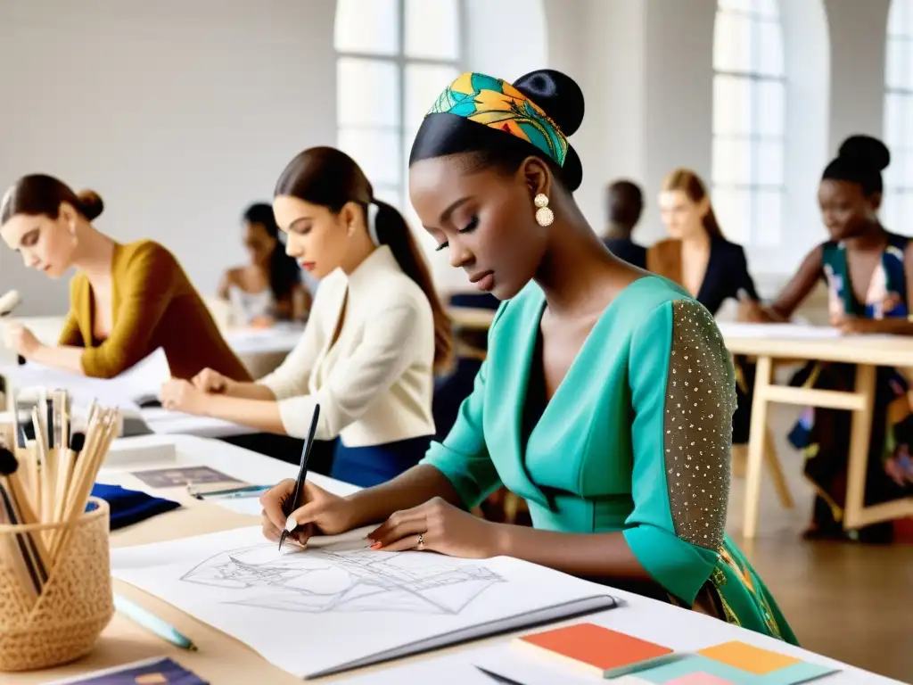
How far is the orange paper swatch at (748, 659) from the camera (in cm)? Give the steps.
Edges: (698, 651), (799, 659)
Real span ≈ 8.0 cm
Apparent span = √((799 − 698)² + (659 − 651)²) = 101 px
Focal length ≈ 1090 px
Depth = focal length × real span / apparent span = 1090 × 8.0 / 101 = 86.3 cm
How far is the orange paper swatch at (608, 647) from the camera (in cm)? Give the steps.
Edges: (520, 638), (679, 656)
Real span ≈ 12.7 cm
Apparent span = √((679 − 520)² + (656 − 638)²) = 160 px
Depth = focal length × real span / apparent span = 1090 × 12.7 / 160 = 86.5 cm
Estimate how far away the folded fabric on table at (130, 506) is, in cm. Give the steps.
Edges: (93, 485), (180, 507)
Real span ≈ 11.6 cm
Apparent span = √((180 − 93)² + (507 − 485)²) = 90 px
Depth = focal length × real span / apparent span = 1090 × 11.6 / 90 = 140.5 cm
